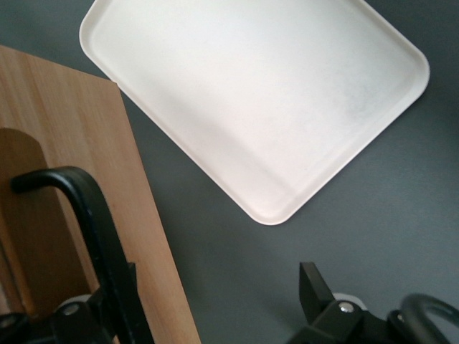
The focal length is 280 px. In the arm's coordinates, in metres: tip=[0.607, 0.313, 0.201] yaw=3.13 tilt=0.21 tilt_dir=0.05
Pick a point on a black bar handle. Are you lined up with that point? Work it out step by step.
Black bar handle: at (87, 216)
Going straight down, the gripper lands at: (260, 189)
Gap right in the picture ≈ -0.036 m
Gap up in the picture ≈ 0.044 m (measured in the arm's xy plane; from this camera angle, the point appears below the landing spot)
Picture right, in the arm's axes = (cos(yaw), sin(yaw)) = (cos(3.13), sin(3.13)) = (-1.000, 0.012)
Picture up, in the arm's axes = (-sin(yaw), cos(yaw)) = (-0.012, -1.000)
Move = gap right · picture right + gap up · picture up = -0.036 · (-1.000, 0.012) + 0.044 · (-0.012, -1.000) = (0.035, -0.044) m
Goal = tip + move = (0.607, 0.313) + (0.035, -0.044) = (0.642, 0.269) m
Distance to move = √(0.035² + (-0.044)²) = 0.056 m
Lined up (within 0.02 m)? 0.056 ≥ 0.02, so no
